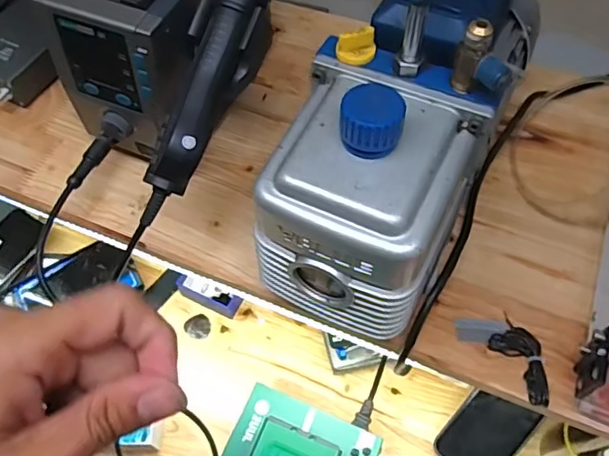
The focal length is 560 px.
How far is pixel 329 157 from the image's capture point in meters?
0.325

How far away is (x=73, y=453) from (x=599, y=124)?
0.526 meters

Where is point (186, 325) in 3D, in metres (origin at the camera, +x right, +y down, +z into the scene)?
(-0.158, 0.130, 0.755)

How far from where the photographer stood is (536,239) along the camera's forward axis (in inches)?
18.81

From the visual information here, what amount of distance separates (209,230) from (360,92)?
225 mm

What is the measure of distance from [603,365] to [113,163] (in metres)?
0.429

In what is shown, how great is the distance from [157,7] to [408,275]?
0.853ft

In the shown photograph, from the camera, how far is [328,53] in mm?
363

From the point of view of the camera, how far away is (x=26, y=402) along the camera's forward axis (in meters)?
0.195

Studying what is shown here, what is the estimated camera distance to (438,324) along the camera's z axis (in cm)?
44.5

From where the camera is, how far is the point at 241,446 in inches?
23.26

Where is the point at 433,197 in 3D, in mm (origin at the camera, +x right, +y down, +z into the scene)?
(73, -18, 319)

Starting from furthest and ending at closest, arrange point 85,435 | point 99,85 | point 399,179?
point 99,85, point 399,179, point 85,435

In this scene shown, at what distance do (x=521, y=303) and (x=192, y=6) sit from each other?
1.128ft

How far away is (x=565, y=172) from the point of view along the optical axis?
51.4 cm

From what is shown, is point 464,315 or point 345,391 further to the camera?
point 345,391

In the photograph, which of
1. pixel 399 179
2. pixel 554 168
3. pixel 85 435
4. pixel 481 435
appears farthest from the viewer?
pixel 481 435

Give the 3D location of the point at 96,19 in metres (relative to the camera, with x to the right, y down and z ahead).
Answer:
(-0.149, -0.150, 0.388)

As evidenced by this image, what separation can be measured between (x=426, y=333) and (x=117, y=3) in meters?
0.336

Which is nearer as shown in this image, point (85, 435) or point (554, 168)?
point (85, 435)

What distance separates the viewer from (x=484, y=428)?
65.2cm

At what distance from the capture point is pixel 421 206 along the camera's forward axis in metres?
0.313

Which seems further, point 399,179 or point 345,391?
point 345,391
